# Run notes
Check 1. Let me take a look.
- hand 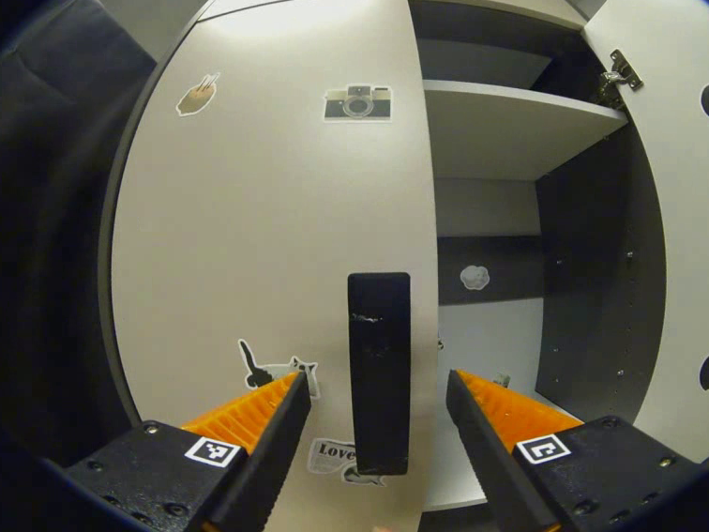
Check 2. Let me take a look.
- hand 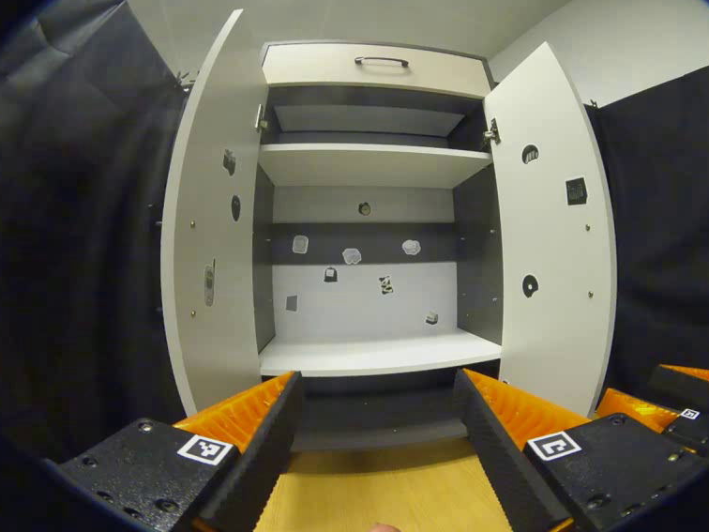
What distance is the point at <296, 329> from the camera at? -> 37.6 cm
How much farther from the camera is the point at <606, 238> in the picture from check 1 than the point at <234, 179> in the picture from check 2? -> 7.5 cm
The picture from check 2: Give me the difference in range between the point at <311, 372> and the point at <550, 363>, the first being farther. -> 6.6 cm
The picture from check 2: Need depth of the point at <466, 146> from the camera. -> 31.1 cm
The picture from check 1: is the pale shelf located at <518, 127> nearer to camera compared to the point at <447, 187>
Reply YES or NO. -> YES
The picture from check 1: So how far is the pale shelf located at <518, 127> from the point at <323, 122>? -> 22.1 cm
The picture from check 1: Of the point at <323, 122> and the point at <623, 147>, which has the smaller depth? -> the point at <323, 122>
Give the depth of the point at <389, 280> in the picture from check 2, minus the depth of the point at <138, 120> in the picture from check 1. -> 19.5 cm
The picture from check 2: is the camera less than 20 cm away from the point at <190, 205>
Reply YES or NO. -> YES
